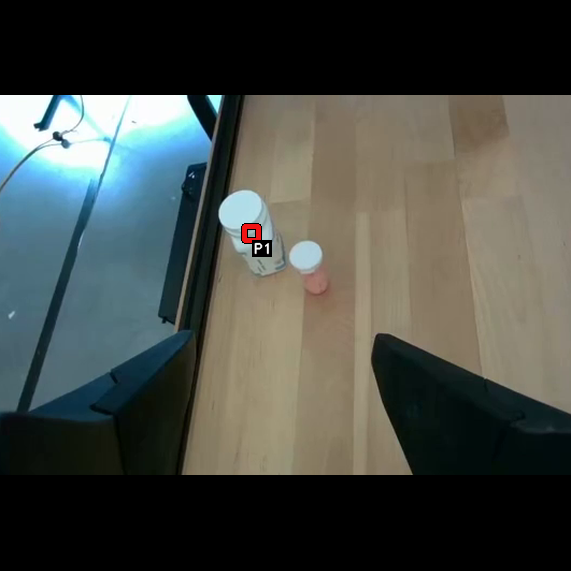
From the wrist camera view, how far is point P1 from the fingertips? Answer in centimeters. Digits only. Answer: 19.5
